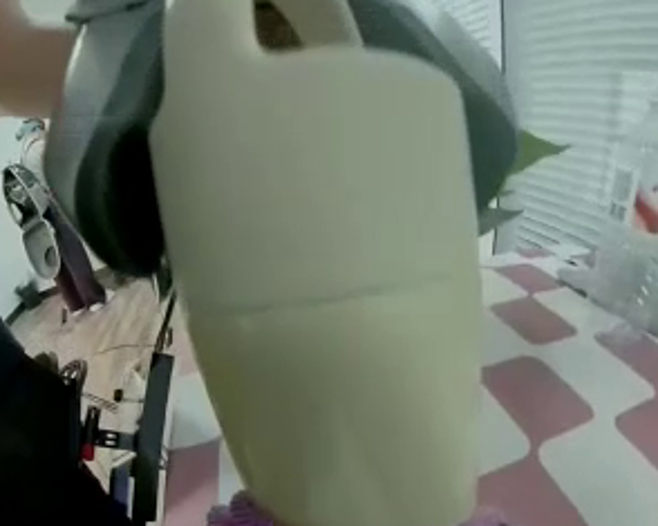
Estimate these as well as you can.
distance from camera to the spot at pixel (410, 504) (m):
0.052
straight-line distance the spot at pixel (343, 379) to the spot at pixel (630, 121) (m):
0.593
far object the spot at pixel (650, 296) vs the spot at pixel (612, 86):
spot at pixel (612, 86)
depth order the spot at pixel (630, 121) vs the spot at pixel (562, 166) - farther:
spot at pixel (562, 166)
the spot at pixel (343, 379)/the spot at pixel (538, 314) closer to camera:
spot at pixel (343, 379)
